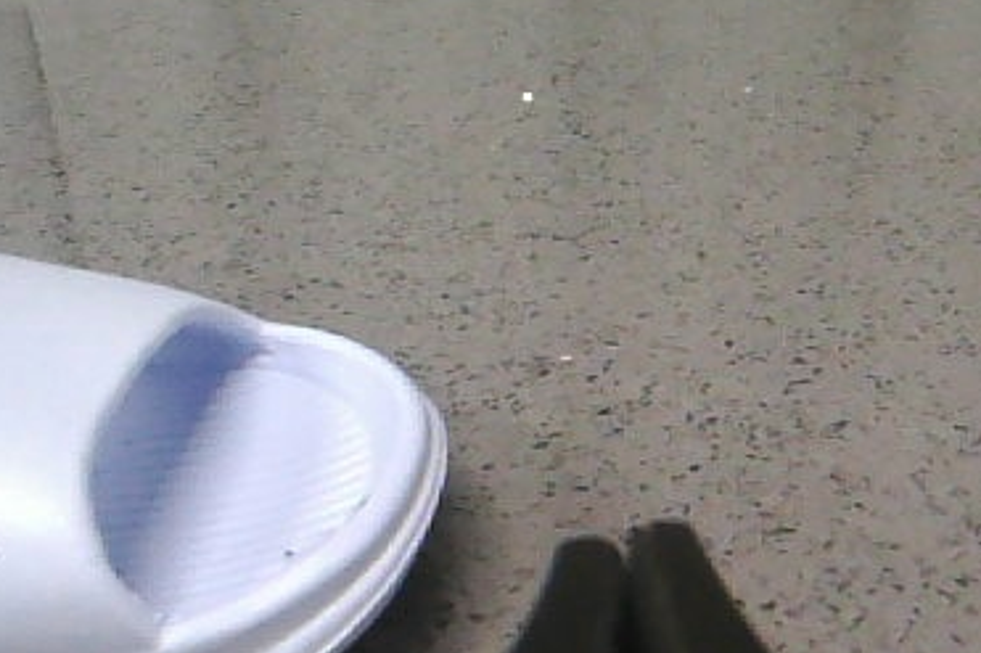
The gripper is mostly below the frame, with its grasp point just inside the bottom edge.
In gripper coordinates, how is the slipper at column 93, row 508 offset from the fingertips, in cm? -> left by 7.6 cm, then down by 2.5 cm, then forward by 6.5 cm
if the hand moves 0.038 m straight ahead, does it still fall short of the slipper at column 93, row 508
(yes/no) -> yes
